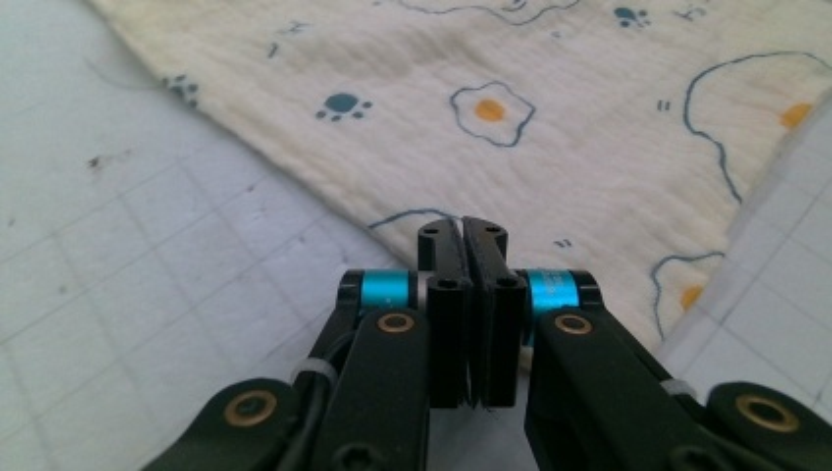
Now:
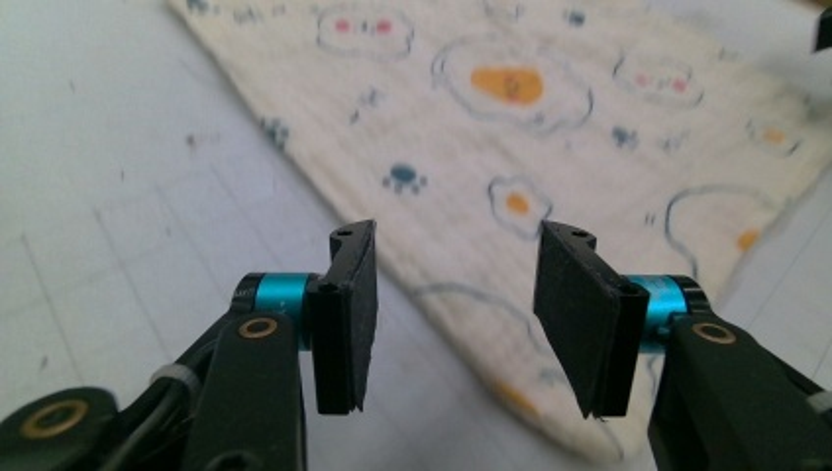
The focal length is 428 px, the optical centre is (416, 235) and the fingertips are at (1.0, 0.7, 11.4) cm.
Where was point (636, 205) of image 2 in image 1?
[646, 91]
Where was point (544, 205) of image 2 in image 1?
[524, 109]
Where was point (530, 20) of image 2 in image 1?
out of view
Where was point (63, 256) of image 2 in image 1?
out of view
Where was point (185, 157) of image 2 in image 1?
[88, 185]
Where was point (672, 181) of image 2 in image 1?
[693, 57]
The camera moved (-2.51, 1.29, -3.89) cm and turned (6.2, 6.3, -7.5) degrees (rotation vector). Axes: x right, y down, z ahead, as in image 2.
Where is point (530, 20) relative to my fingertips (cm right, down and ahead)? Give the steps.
Match in image 1: out of view, so can't triangulate
Depth ≈ 27.3 cm
Right of the camera ≈ 7.4 cm
Down from the camera ≈ -13.9 cm
Offset = (right, down, depth) - fingertips = (7.4, -13.9, 27.3) - (1.0, 0.7, 11.4) = (6.4, -14.6, 15.9) cm
Between the fingers? no
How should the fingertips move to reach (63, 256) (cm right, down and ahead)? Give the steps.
Match in image 1: out of view, so can't triangulate
Depth ≈ 13.1 cm
Right of the camera = (x - centre x) × depth / focal length = (63 - 416) × 13.1 / 428 = -10.8 cm
Down from the camera = (y - centre y) × depth / focal length = (256 - 235) × 13.1 / 428 = 0.6 cm
Offset = (right, down, depth) - fingertips = (-10.8, 0.6, 13.1) - (1.0, 0.7, 11.4) = (-11.8, -0.1, 1.7) cm
Between the fingers? no
